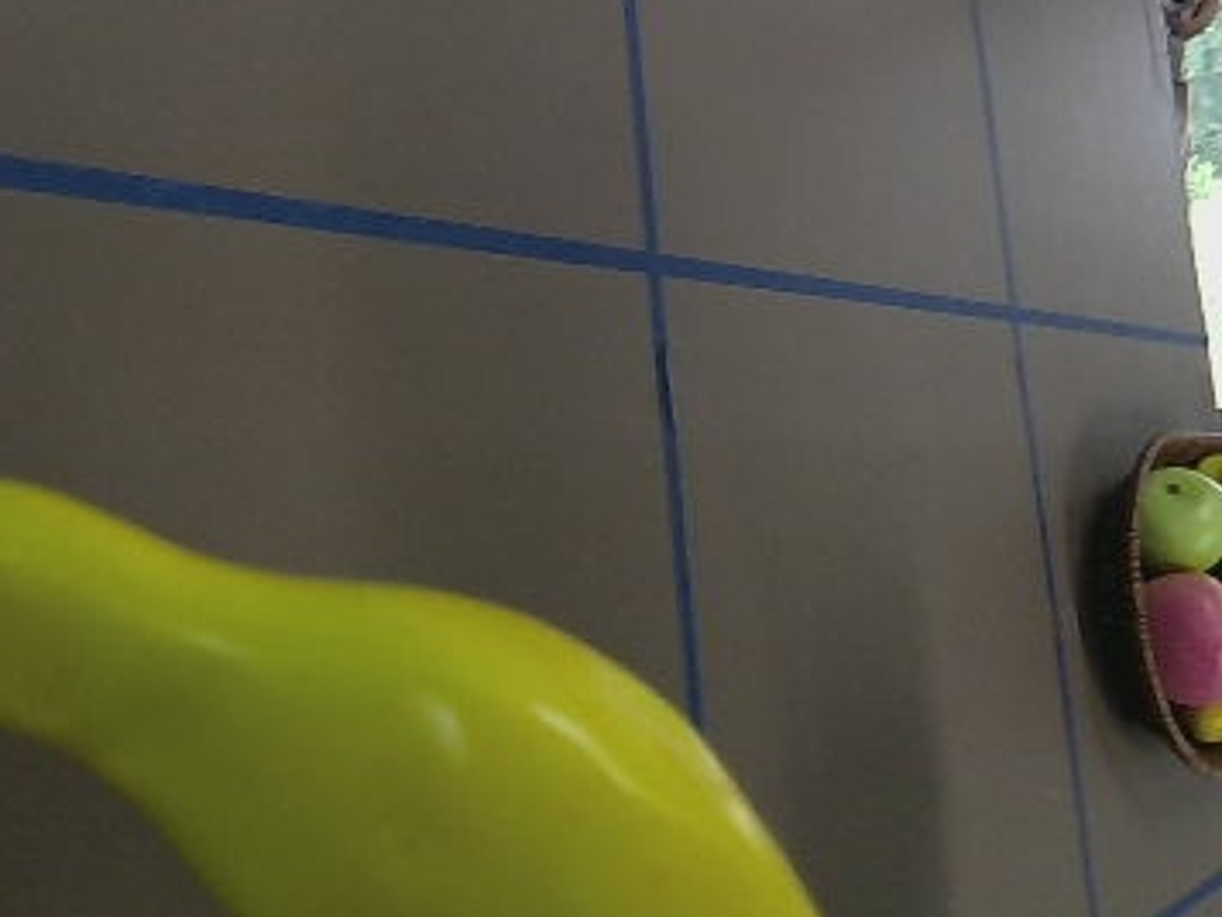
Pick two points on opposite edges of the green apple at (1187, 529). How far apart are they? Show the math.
True size ≈ 6.7 cm
Edge pixels: (1187, 468), (1187, 568)
Size in pixels = 568 − 468 = 100 px
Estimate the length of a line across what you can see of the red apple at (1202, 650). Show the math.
True size ≈ 8.2 cm
Edge pixels: (1177, 574), (1219, 698)
Size in pixels = √((1219 − 1177)² + (698 − 574)²) = 131 px
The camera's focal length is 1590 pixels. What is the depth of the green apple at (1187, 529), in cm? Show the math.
Distance = focal length × true size / size in pixels = 1590 × 6.7 / 100 = 106.5 cm
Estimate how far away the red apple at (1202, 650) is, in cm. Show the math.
Distance = focal length × true size / size in pixels = 1590 × 8.2 / 131 = 99.5 cm
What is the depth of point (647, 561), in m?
0.67
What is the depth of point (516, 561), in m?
0.61
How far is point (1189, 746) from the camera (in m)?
1.05
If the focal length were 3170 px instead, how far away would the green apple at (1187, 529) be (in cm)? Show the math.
Distance = focal length × true size / size in pixels = 3170 × 6.7 / 100 = 212.4 cm
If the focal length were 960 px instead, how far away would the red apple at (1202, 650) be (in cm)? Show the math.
Distance = focal length × true size / size in pixels = 960 × 8.2 / 131 = 60.1 cm
